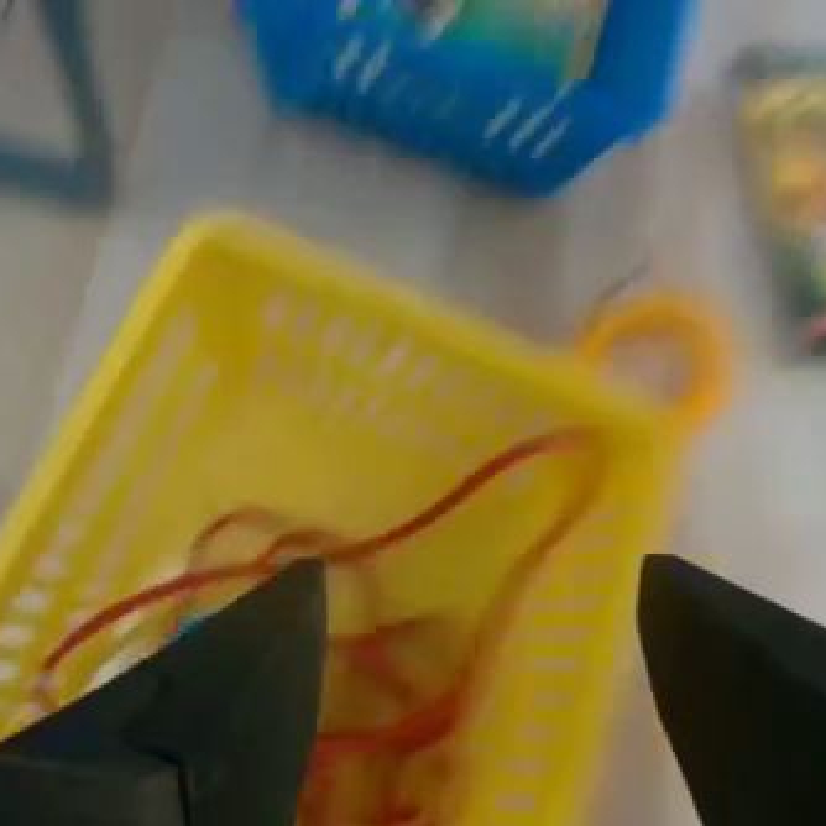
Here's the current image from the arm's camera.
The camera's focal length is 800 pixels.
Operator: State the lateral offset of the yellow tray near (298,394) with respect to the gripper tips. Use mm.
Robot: left: 42 millimeters
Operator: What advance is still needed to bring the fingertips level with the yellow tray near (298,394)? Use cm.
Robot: 10.1 centimeters
